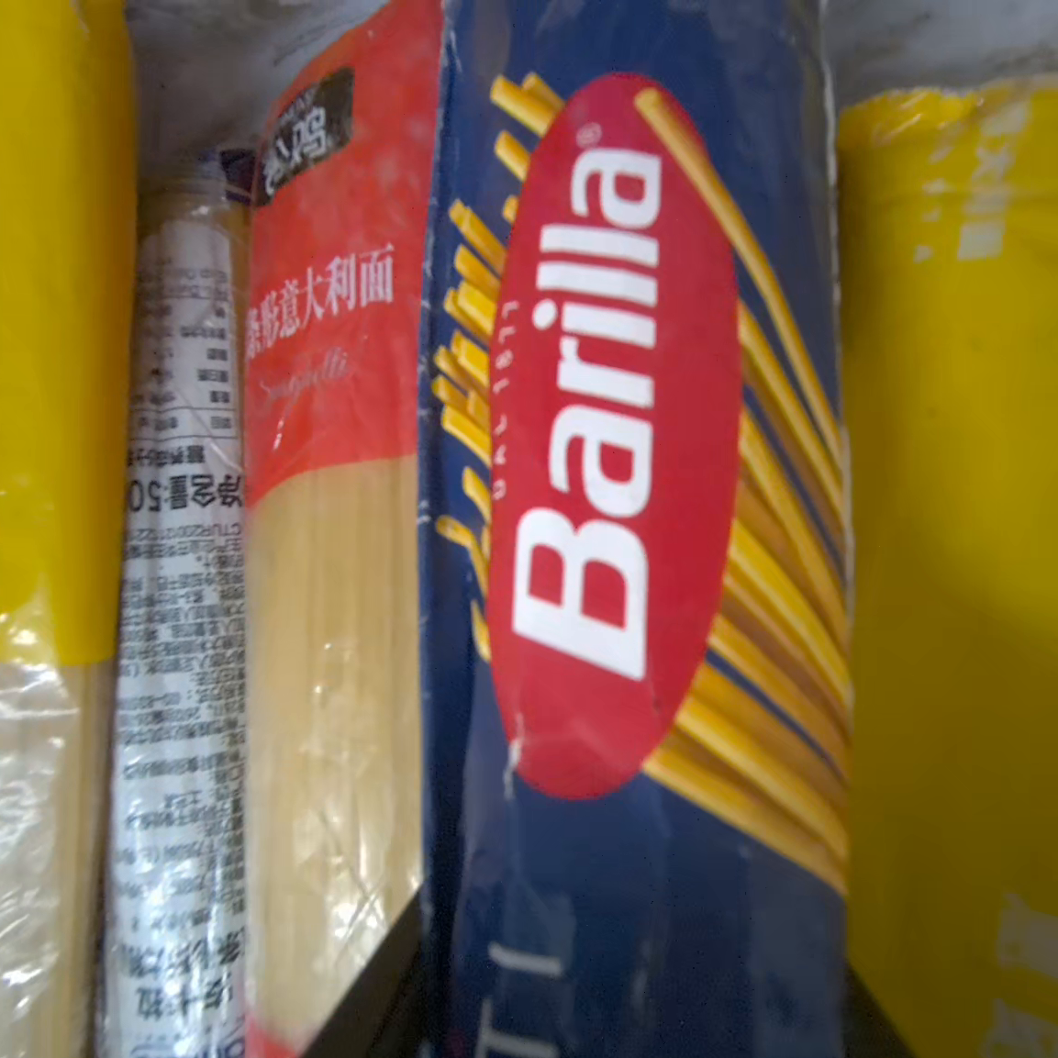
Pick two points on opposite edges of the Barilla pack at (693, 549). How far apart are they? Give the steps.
True span ~ 5.3 cm
Edges: (420, 553), (848, 547)
Span in pixels = sqrt((848 - 420)**2 + (553 - 547)**2) = 428 px
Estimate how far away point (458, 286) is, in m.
0.086
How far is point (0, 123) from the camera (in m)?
0.127
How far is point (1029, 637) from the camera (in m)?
0.084
